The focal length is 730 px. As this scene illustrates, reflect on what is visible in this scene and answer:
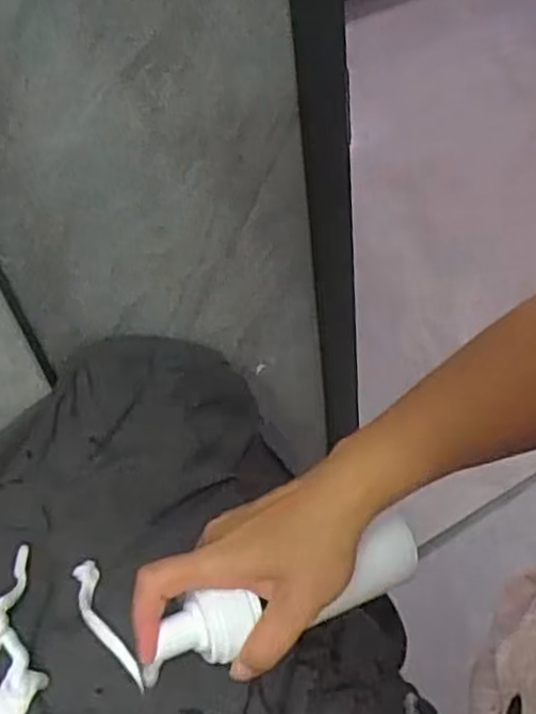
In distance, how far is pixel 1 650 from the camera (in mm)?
444

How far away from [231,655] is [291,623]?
0.041m

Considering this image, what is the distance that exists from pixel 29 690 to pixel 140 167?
0.339m

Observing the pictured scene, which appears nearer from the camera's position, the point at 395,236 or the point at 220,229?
the point at 220,229

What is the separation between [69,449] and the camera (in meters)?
0.527

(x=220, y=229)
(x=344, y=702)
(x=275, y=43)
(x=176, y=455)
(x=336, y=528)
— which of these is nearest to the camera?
(x=336, y=528)

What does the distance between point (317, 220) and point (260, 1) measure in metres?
0.309

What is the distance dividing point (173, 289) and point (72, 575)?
245 millimetres

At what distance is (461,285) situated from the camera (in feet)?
5.735

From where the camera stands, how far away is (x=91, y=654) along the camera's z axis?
0.450 m

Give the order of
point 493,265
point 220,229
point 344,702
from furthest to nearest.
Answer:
point 493,265
point 220,229
point 344,702

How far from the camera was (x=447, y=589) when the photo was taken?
4.292 feet

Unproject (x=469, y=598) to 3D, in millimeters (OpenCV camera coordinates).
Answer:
(350, 413, 1302)

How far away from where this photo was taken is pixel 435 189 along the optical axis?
6.192 ft

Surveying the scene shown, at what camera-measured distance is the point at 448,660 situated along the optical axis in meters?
1.267

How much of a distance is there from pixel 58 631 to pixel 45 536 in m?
0.061

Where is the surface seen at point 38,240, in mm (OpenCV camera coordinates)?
(-168, -86, 535)

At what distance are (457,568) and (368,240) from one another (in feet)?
2.697

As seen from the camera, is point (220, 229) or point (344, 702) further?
point (220, 229)

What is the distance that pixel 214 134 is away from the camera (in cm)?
53.7

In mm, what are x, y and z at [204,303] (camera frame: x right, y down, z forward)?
(-57, -50, 660)

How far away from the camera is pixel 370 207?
1829 mm

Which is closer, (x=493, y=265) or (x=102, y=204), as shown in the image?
(x=102, y=204)
